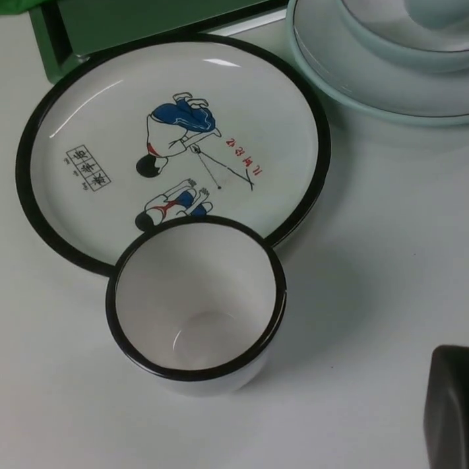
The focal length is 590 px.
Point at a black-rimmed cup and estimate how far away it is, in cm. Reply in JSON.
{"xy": [196, 286], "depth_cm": 30.1}
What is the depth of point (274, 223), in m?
0.339
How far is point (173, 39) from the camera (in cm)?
40.4
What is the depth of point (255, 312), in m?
0.292
